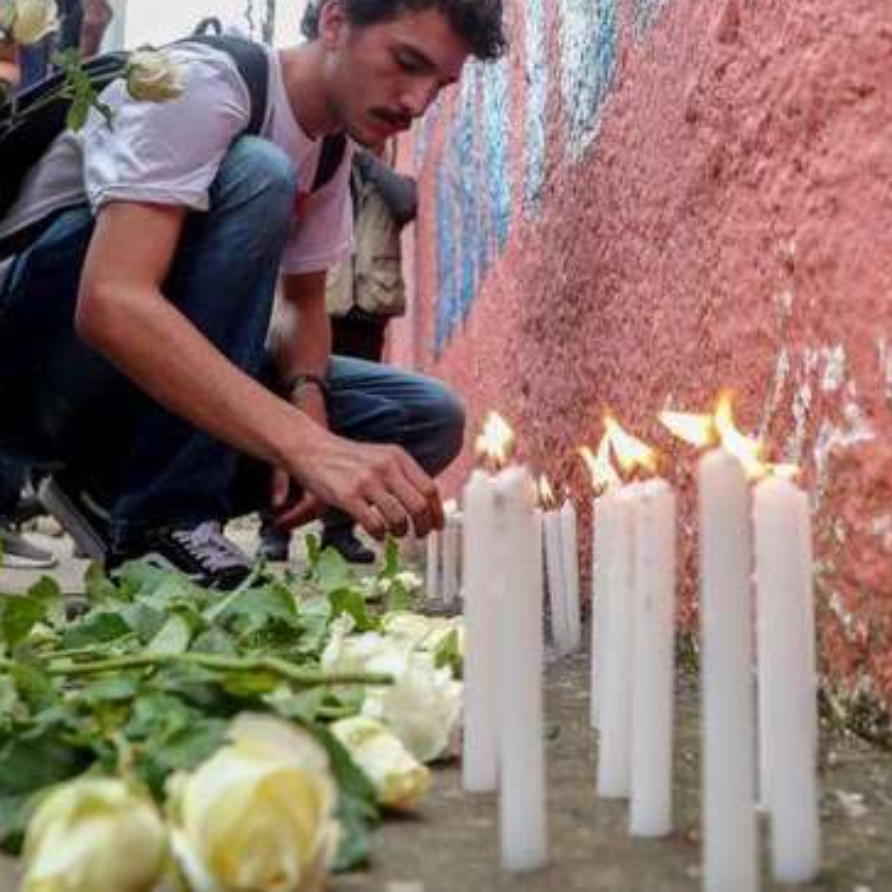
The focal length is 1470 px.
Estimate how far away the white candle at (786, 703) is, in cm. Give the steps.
Edges: (781, 472), (791, 884)
Real span ≈ 24.5 cm
Span in pixels = √((791 - 781)² + (884 - 472)²) = 412 px
Distance = focal length · real span / span in pixels = 1470 · 24.5 / 412 = 87.4 cm
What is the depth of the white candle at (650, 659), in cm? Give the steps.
Edges: (654, 479), (652, 837)
Real span ≈ 23.5 cm
Span in pixels = √((654 - 652)² + (837 - 479)²) = 358 px
Distance = focal length · real span / span in pixels = 1470 · 23.5 / 358 = 96.5 cm
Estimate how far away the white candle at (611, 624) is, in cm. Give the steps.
Edges: (613, 490), (611, 798)
Real span ≈ 23.4 cm
Span in pixels = √((613 - 611)² + (798 - 490)²) = 308 px
Distance = focal length · real span / span in pixels = 1470 · 23.4 / 308 = 111.7 cm
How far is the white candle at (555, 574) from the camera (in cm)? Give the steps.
Edges: (552, 509), (561, 656)
Real span ≈ 18.9 cm
Span in pixels = √((561 - 552)² + (656 - 509)²) = 147 px
Distance = focal length · real span / span in pixels = 1470 · 18.9 / 147 = 189.0 cm
